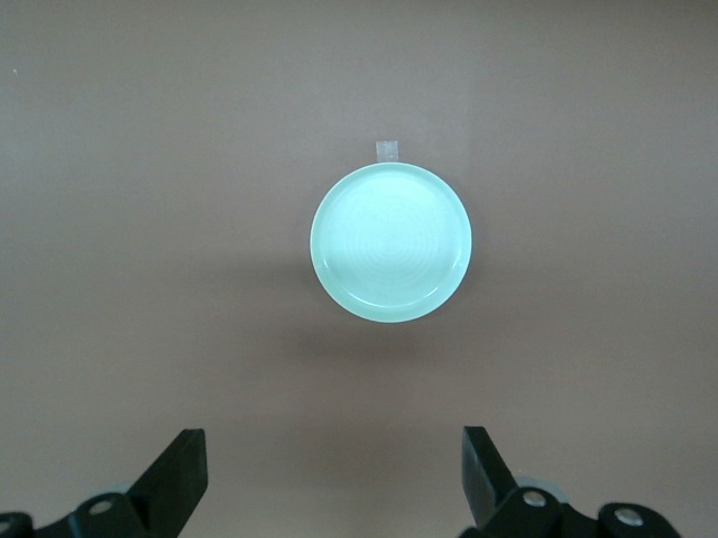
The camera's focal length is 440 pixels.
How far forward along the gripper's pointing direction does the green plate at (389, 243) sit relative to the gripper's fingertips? about 14.0 inches
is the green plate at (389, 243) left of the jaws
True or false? false
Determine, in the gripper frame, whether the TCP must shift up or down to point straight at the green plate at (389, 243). up
